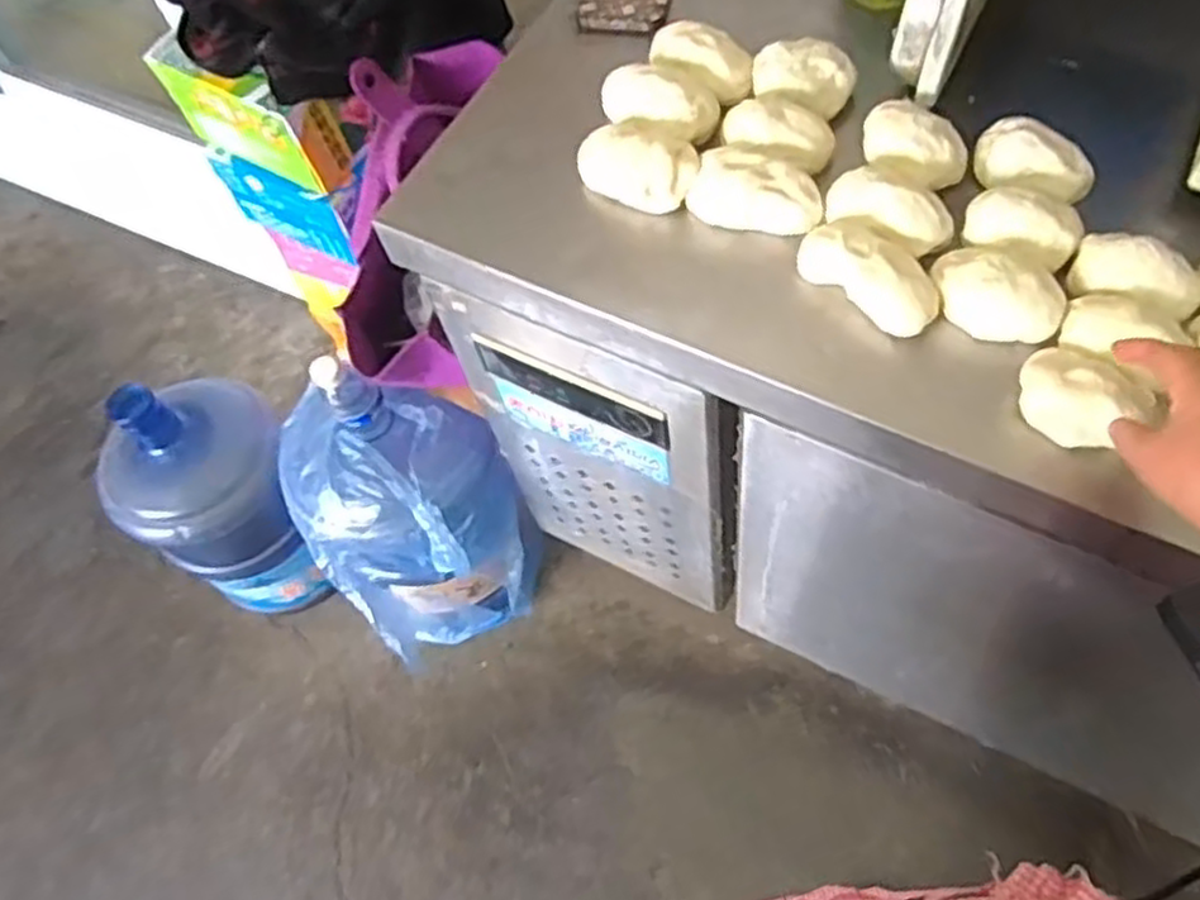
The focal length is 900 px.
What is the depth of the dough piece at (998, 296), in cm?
63.5
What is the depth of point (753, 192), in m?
0.67
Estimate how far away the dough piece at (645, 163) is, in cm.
70.6
